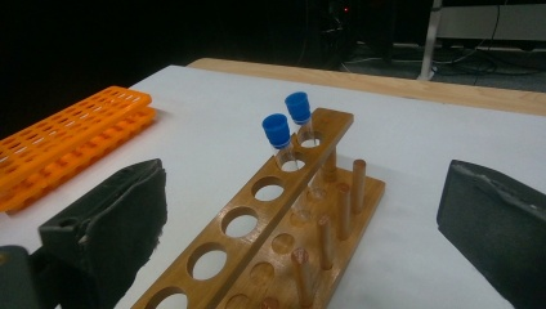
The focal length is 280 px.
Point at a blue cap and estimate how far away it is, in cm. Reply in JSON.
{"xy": [296, 101], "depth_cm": 19.3}
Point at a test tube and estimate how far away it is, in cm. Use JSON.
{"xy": [276, 122], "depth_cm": 17.7}
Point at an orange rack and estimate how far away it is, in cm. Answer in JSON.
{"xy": [48, 151], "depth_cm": 36.0}
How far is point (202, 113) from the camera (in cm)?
46.7
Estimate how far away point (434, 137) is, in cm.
32.6
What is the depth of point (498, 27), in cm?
131.8
